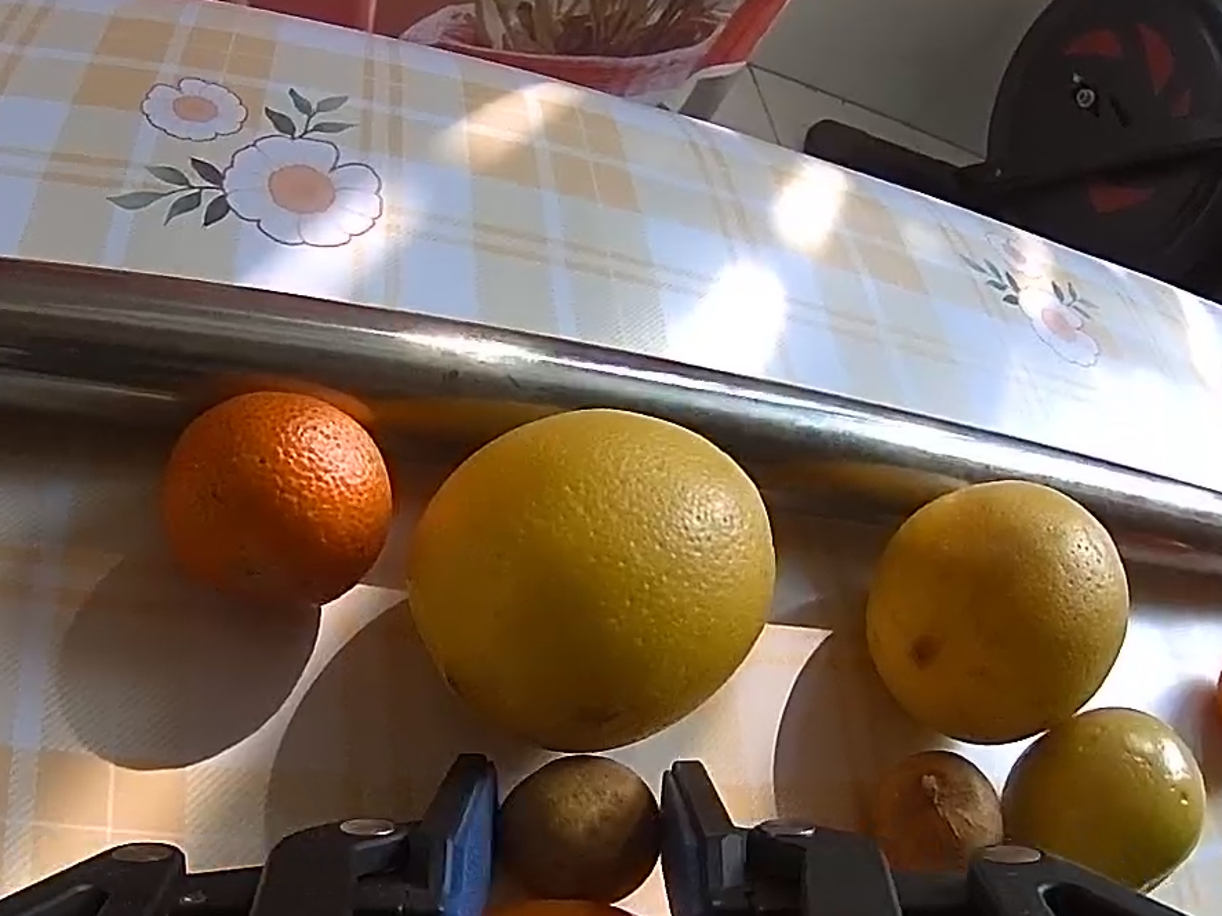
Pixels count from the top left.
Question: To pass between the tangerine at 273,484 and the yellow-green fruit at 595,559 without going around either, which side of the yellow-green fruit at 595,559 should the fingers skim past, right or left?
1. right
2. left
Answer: 2

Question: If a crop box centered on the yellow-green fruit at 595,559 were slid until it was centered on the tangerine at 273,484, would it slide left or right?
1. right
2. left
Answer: 2

